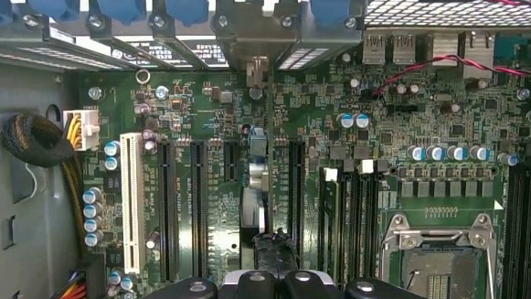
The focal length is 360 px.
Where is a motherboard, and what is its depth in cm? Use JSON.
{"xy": [383, 178], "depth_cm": 22.9}
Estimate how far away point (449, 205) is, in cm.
23.2
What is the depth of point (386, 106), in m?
0.226
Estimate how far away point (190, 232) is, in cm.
23.1
